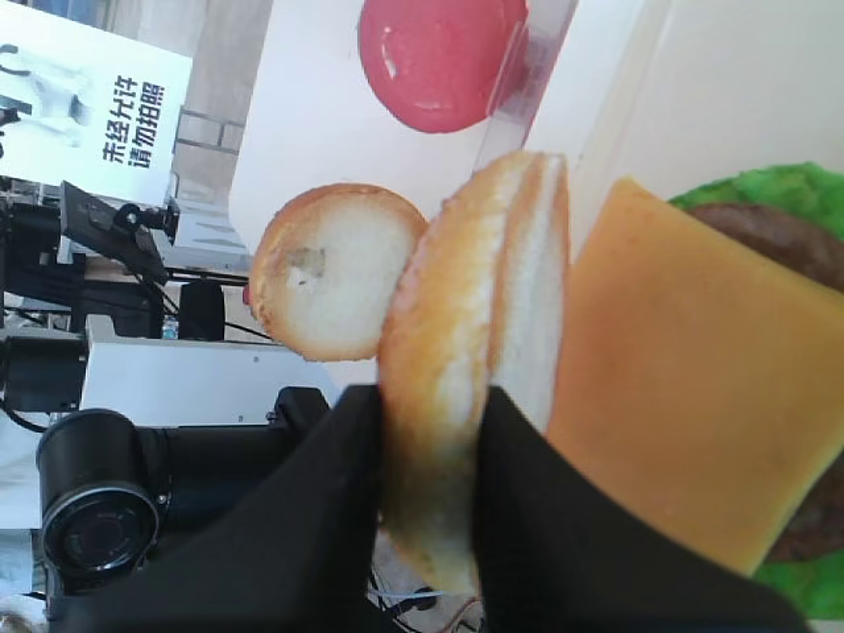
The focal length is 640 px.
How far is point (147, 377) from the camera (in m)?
0.940
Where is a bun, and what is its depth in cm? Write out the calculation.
Position in the image: (335, 249)
Edges: (296, 350), (363, 184)
Span in the image = sqrt((363 - 296)**2 + (350 - 184)**2) = 179 px
Physical span ~ 8.9 cm
Depth = focal length * physical span / span in the image = 640 * 8.9 / 179 = 31.8 cm
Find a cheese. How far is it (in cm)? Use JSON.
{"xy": [699, 402], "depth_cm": 15.9}
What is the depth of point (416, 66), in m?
0.273
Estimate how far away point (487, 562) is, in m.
0.100
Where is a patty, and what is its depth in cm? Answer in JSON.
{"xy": [805, 247], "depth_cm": 14.9}
